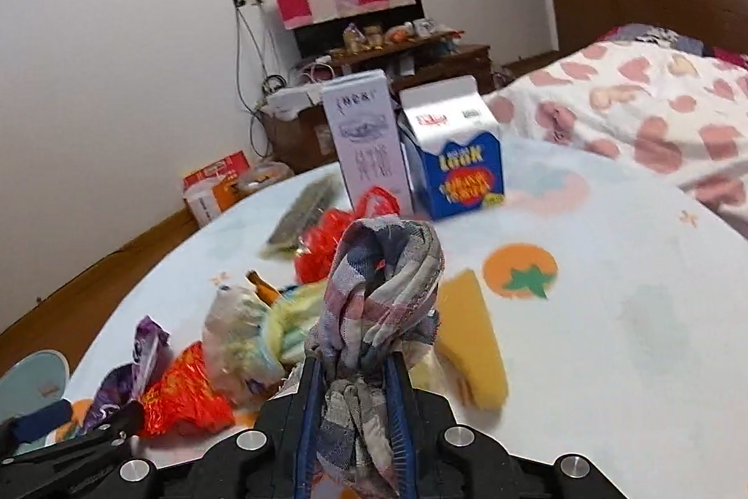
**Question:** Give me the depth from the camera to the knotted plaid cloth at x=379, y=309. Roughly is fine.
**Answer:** 109 millimeters.

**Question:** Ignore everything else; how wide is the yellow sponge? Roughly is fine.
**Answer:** 30 millimeters.

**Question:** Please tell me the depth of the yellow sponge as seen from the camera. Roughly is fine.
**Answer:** 189 millimeters.

